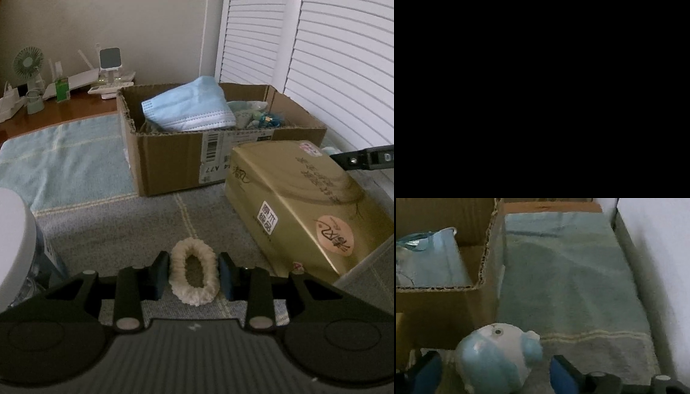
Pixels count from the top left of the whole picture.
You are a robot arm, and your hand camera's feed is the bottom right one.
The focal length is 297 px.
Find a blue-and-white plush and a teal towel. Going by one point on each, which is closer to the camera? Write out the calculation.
Blue-and-white plush: at (494, 361), depth ≈ 16.0 cm
Teal towel: at (566, 276), depth ≈ 25.9 cm
Comparison: 16.0 < 25.9
Answer: blue-and-white plush
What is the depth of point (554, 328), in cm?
21.7
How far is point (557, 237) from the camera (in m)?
0.31
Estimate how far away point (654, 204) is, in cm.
23.9
